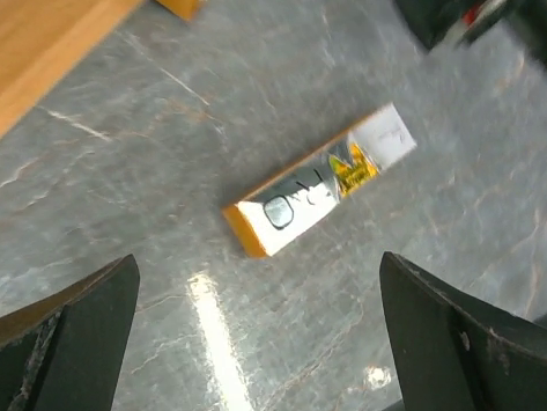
Depth to the spot at pixel <103, 5>, please.
around 34.7cm
what is distance of the spot at pixel <175, 52> to the camera
around 38.1cm
Depth to the spot at pixel <198, 148>, please.
around 37.6cm
